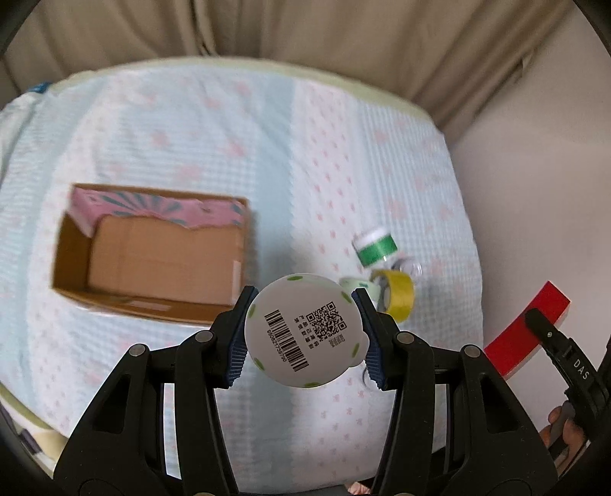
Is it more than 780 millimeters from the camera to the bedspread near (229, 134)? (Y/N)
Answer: N
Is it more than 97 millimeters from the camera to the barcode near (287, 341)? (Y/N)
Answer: N
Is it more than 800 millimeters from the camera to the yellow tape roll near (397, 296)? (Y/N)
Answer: N
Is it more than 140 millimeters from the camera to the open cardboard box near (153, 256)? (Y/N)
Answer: Y
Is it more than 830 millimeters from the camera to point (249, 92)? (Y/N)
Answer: N
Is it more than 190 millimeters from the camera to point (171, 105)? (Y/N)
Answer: Y
